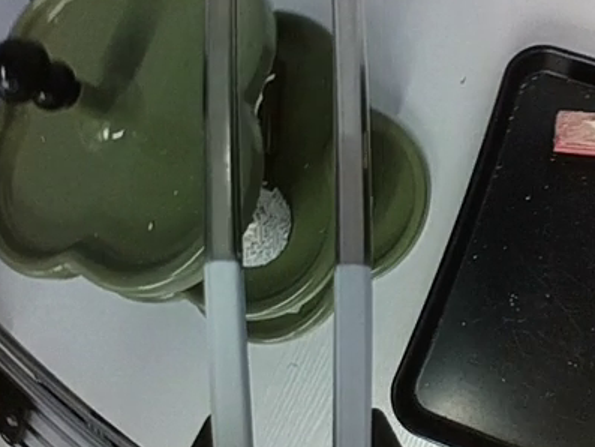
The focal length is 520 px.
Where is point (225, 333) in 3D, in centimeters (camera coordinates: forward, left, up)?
(6.8, 1.0, -1.5)

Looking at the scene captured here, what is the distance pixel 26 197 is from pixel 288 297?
169 mm

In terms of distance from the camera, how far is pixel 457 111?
43.3cm

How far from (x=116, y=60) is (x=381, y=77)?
27.6 cm

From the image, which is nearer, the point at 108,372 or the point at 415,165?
the point at 415,165

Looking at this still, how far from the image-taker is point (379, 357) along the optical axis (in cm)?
43.0

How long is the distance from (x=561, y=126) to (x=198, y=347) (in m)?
0.385

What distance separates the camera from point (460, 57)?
1.432 ft

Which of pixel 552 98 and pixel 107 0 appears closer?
pixel 107 0

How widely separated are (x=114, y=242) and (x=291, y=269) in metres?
0.124

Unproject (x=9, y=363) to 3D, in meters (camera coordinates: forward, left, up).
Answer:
(0.587, 0.372, -0.190)

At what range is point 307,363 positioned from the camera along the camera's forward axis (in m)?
0.454

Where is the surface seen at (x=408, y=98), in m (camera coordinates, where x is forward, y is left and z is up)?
(0.450, -0.101, 0.112)

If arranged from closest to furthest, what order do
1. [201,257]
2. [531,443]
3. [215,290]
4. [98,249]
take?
[215,290], [201,257], [98,249], [531,443]

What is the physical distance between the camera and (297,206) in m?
0.333

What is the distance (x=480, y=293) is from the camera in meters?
0.407

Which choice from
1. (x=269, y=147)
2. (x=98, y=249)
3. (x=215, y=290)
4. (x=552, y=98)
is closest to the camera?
(x=215, y=290)

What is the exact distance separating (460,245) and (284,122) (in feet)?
0.590

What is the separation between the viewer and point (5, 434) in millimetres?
558

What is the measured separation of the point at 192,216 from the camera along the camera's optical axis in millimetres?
229

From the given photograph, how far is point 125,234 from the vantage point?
24.1 cm

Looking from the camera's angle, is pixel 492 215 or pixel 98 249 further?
pixel 492 215

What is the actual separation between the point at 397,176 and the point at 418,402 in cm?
19.6
